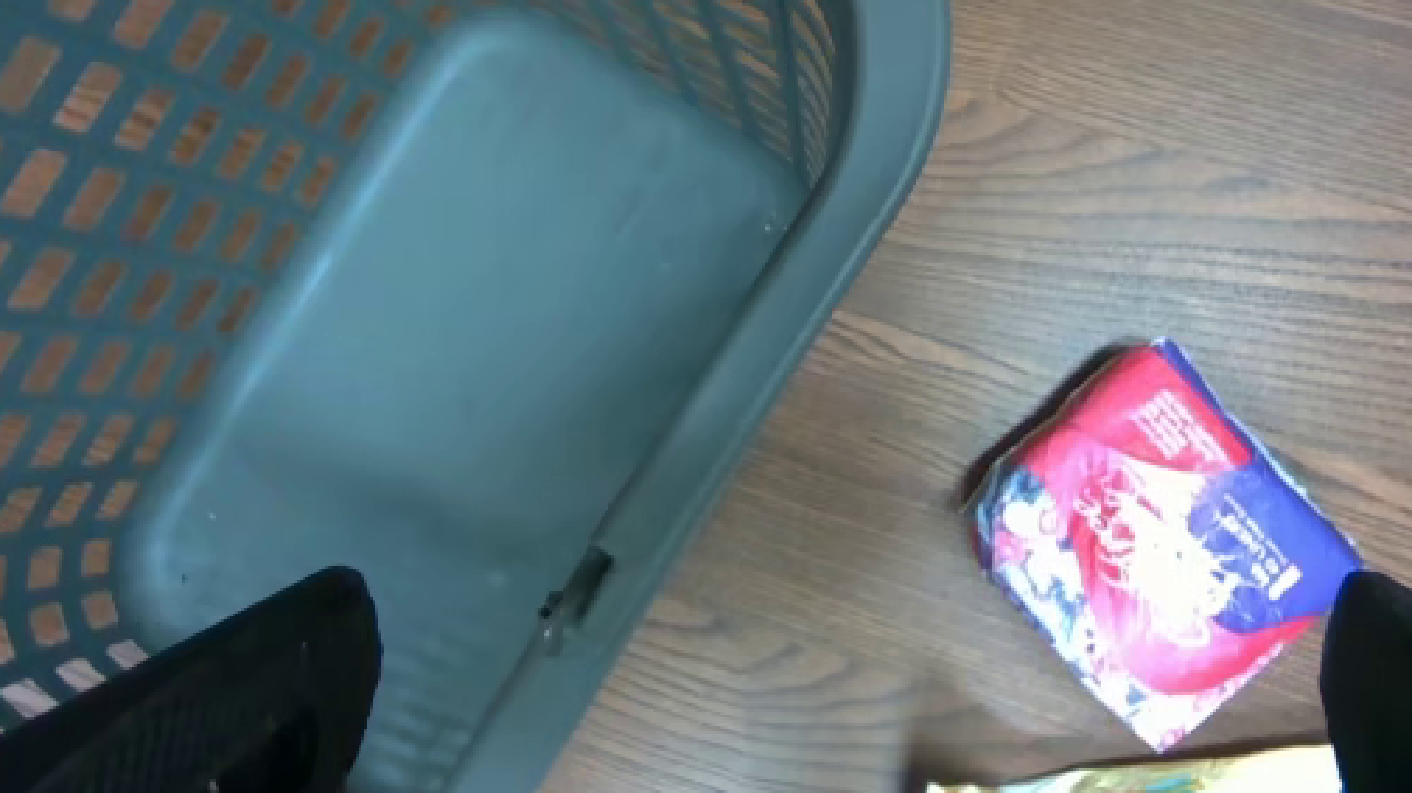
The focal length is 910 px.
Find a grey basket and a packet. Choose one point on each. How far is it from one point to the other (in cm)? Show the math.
Grey basket: pixel (444, 74), depth ≈ 45.7 cm
Packet: pixel (1158, 547), depth ≈ 37.6 cm
Gap in the image plane ≈ 39.5 cm
Depth gap = 45.7 − 37.6 = 8.1 cm
Distance = √(gap in the image plane² + depth gap²) = √(39.5² + 8.1²) = 40.3 cm
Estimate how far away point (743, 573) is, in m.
0.453
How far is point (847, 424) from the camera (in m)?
0.455
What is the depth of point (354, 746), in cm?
8.9
